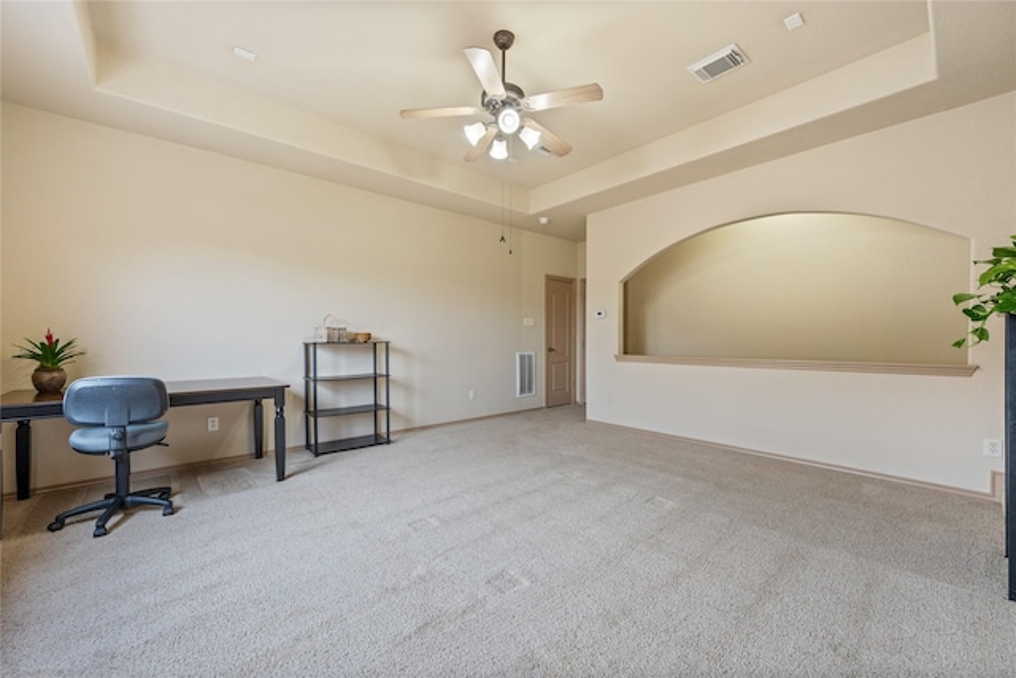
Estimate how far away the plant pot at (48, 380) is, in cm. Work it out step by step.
Edge pixels: (30, 379), (66, 379)
Physical size ~ 25.4 cm
Size in the image = 66 - 30 = 36 px
Focal length ~ 420 px
Distance = focal length * physical size / size in the image = 420 * 25.4 / 36 = 296.3 cm
